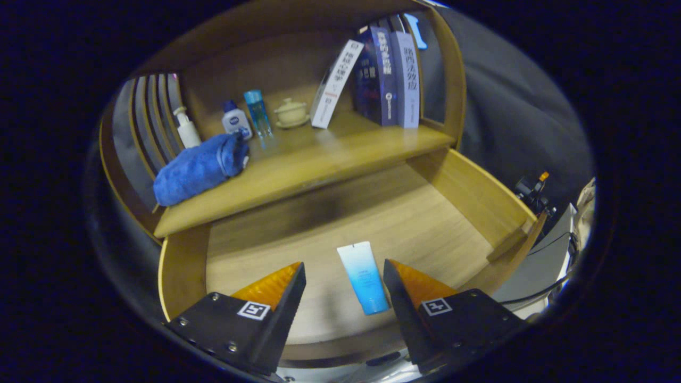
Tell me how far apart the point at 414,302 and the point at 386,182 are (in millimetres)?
297

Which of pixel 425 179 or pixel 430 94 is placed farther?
pixel 430 94

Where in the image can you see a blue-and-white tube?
[364,276]

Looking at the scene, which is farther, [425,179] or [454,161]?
[425,179]

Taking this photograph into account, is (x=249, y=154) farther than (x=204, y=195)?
Yes

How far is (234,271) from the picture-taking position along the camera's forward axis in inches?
8.74

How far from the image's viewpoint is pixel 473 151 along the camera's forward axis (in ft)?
2.834

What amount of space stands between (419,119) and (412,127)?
40mm

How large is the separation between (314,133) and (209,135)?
13.01 inches

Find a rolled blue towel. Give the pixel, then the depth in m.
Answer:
(199, 167), 0.181 m

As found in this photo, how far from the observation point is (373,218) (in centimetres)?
28.5

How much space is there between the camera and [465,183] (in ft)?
0.801

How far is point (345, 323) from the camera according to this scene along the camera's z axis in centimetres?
16.6

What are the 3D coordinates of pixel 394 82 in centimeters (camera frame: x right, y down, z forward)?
(9.2, -24.7, 24.3)

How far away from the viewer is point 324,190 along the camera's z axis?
0.346 m

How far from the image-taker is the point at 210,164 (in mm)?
188

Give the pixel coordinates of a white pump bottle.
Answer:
(187, 127)

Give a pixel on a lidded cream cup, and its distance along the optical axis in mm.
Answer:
[291,113], 331 mm

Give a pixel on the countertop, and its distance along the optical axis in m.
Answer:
(319,165), 0.216 m

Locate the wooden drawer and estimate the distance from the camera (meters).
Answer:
(457, 181), 0.261 meters

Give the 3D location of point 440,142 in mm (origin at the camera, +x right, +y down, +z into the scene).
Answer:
(161, -109, 248)

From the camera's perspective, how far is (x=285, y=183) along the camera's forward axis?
0.192m

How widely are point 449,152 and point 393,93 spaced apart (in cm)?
16.2
